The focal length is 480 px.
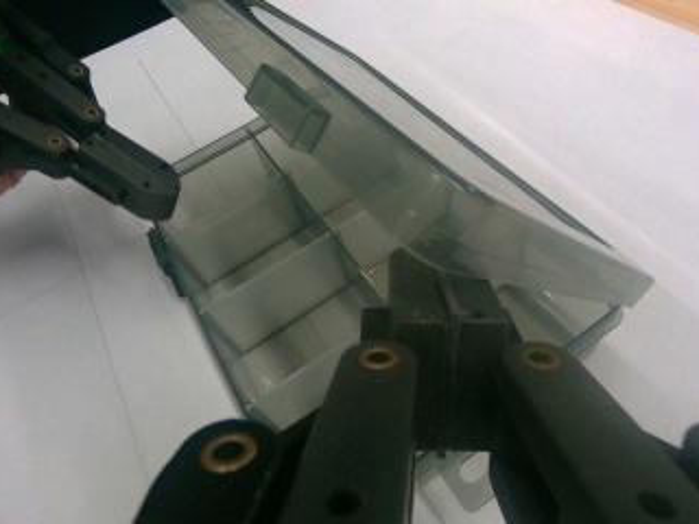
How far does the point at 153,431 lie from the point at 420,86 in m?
0.255

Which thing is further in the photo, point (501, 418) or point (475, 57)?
point (475, 57)

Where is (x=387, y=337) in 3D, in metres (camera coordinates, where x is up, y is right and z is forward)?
(-0.013, 0.007, 0.085)

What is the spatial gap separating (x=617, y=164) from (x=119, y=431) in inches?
10.98

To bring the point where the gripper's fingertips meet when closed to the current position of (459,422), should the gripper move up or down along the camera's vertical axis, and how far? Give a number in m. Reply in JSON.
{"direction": "down", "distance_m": 0.021}

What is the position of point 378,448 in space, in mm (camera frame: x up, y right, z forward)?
(-22, 4, 55)

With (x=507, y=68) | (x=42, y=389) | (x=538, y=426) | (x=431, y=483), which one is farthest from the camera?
(x=507, y=68)

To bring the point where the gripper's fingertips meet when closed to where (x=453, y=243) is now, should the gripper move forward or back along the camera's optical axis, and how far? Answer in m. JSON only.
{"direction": "back", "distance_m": 0.018}

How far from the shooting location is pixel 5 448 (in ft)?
0.758

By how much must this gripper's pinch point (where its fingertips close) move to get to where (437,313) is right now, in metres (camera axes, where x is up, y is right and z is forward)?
(-0.002, -0.002, -0.030)

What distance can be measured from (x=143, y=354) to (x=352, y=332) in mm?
107

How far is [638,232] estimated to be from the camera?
217 millimetres

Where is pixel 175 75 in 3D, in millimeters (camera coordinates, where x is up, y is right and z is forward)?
(150, -138, 389)

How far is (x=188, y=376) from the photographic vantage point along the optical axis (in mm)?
230

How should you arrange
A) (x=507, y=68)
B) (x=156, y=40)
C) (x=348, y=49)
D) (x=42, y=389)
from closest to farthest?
(x=42, y=389)
(x=507, y=68)
(x=348, y=49)
(x=156, y=40)

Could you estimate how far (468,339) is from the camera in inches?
3.05

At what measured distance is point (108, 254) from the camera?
0.290 meters

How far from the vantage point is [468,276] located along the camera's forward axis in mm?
95

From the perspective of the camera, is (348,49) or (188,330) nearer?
(188,330)

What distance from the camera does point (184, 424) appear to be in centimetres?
21.7

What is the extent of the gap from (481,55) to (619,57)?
8.8cm

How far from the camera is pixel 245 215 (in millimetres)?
239

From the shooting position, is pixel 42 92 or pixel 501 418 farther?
pixel 42 92

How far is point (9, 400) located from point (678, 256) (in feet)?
1.075

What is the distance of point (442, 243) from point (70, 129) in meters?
0.188

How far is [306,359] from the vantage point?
0.220m

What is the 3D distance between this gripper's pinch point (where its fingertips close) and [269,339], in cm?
13.3
